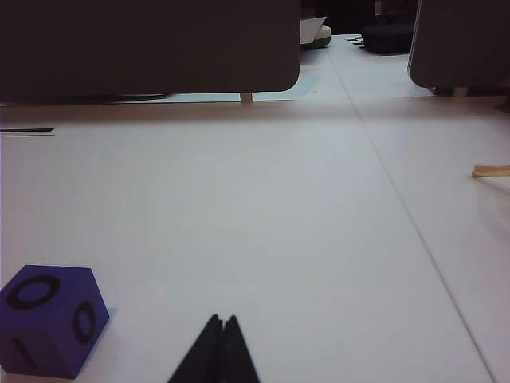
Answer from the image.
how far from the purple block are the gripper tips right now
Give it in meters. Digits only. 0.176
